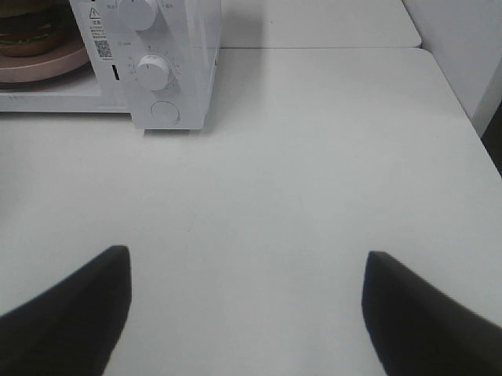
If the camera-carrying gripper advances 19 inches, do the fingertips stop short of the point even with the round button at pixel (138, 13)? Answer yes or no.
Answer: no
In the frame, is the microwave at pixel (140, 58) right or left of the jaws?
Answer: left
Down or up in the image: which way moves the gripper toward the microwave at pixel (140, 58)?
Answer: up
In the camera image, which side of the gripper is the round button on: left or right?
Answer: left
